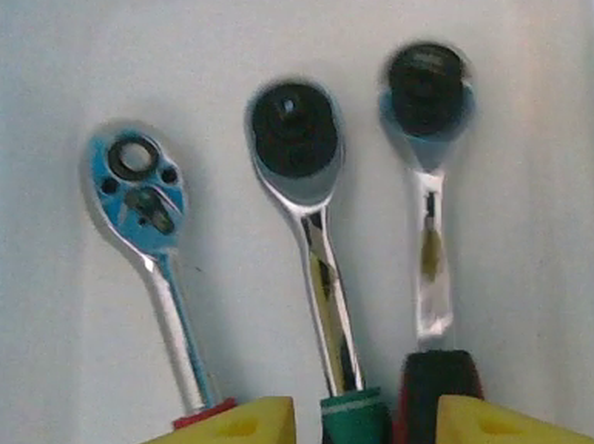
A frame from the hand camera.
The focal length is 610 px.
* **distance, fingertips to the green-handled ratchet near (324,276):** 7.7 centimeters
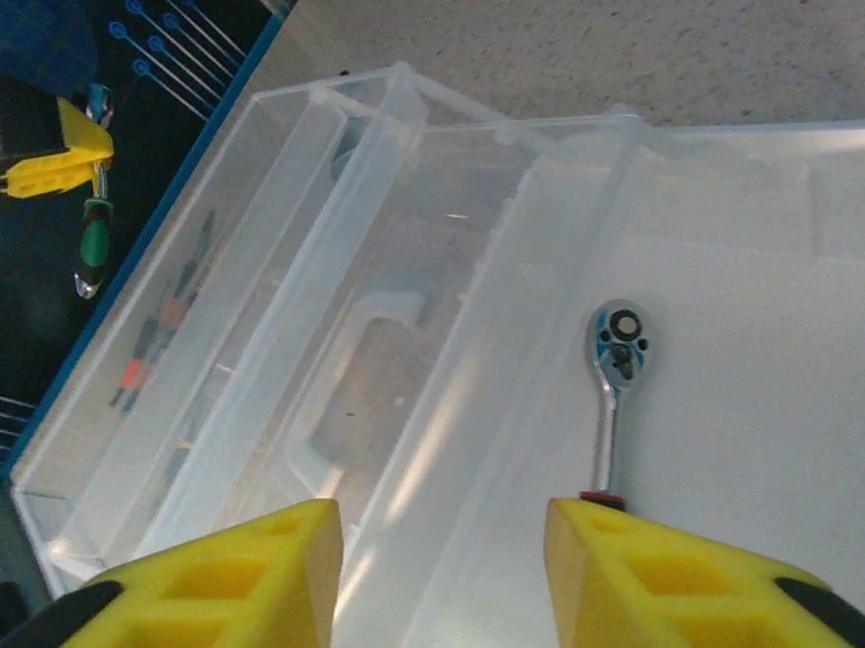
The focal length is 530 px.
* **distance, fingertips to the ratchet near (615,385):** 15.2 centimeters
